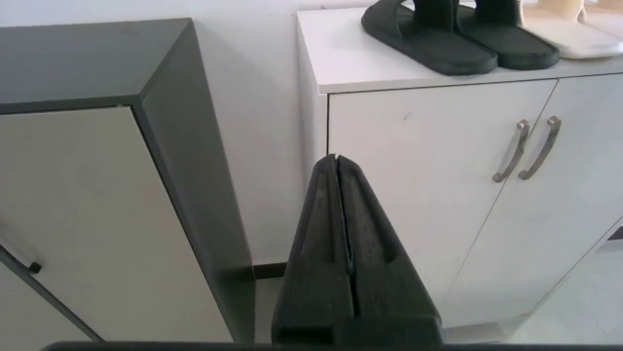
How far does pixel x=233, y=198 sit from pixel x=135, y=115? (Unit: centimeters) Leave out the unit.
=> 49.9
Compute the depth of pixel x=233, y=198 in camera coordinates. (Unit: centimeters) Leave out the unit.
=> 82.3
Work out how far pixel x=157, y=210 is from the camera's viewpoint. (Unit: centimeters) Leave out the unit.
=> 43.5
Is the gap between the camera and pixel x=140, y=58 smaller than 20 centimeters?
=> No.
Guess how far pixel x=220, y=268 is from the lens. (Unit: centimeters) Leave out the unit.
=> 63.9
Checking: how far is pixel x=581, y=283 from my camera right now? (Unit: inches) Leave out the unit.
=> 42.7
